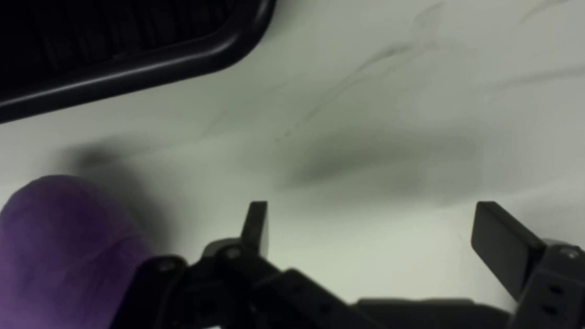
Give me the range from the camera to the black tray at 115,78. It's roughly 15.4cm from the lens.
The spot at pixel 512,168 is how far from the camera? 17.4cm or so.
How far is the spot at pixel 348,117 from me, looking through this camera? Estimated at 17.6cm.
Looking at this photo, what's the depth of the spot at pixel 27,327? I'd estimate 15.1cm.
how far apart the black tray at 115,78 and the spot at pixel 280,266 Estimated: 11.7cm.
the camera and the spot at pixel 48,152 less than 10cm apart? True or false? False
